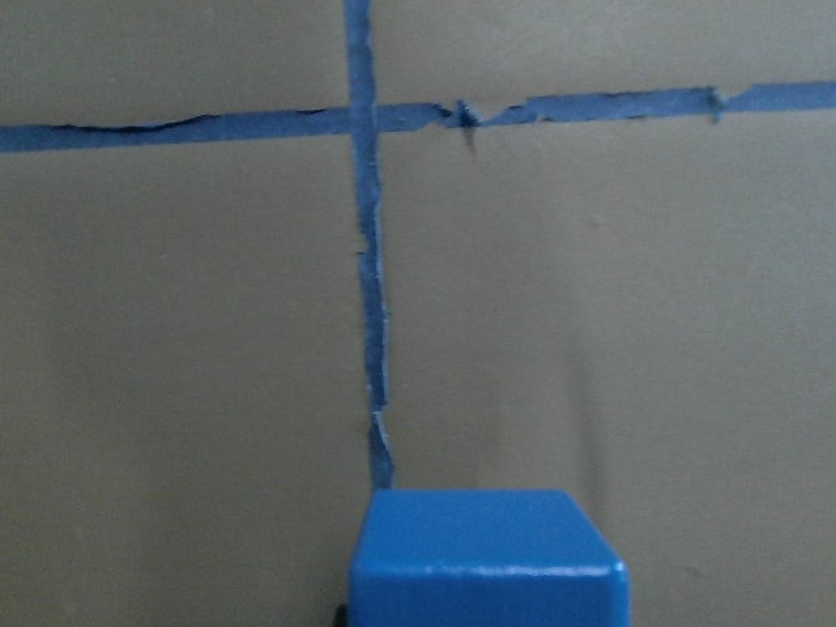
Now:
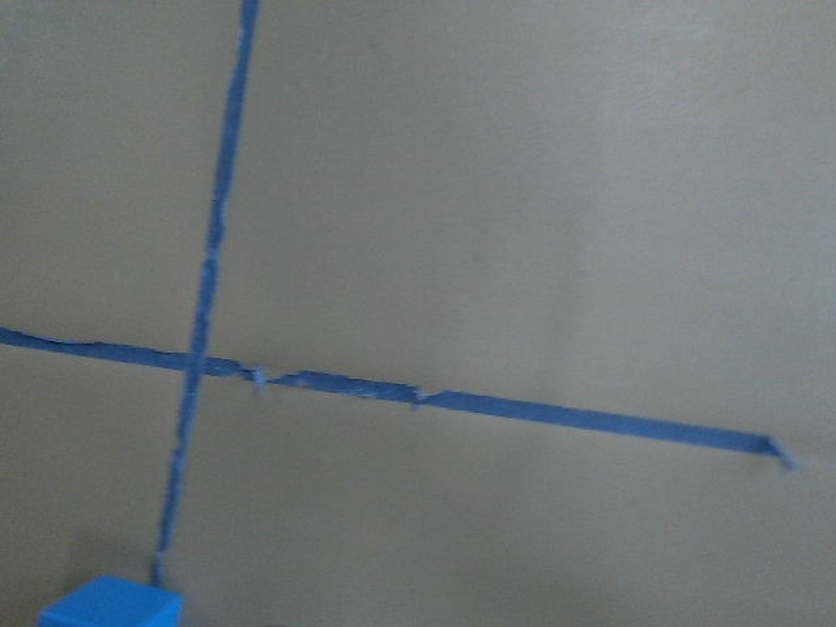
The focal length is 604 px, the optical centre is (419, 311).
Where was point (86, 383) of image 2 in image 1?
[196, 182]
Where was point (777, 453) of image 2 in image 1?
out of view
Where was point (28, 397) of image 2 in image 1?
[102, 224]
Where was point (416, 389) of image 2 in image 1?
[711, 92]
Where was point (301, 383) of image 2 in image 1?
[536, 116]
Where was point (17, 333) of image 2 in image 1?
[66, 129]
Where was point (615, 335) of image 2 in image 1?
out of view
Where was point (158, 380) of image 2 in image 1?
[312, 155]
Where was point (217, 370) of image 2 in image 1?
[401, 121]
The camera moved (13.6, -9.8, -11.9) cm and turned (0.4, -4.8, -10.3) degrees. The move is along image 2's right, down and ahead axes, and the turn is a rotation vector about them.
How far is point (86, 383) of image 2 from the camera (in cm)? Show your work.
Match in image 1: (196, 182)
Lens distortion: small
Corrected for the turn = (196, 182) rotated by (-0.4, 4.8, 10.3) degrees = (277, 157)
Disparity in y = 157 - 383 = -226 px
Pixels from centre = 157 - 311 = -154 px
Depth = (focal length * move down - pixels from centre * move ahead) / disparity = (604 * (-9.8) - (-154) * (-11.9)) / (-226) = (-5919.2 - 1832.6) / (-226) = -7751.8 / (-226) = 34.3 cm
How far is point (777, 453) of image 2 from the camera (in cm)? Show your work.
Match in image 1: out of view, so can't triangulate
Depth by eye ~ 30.6 cm
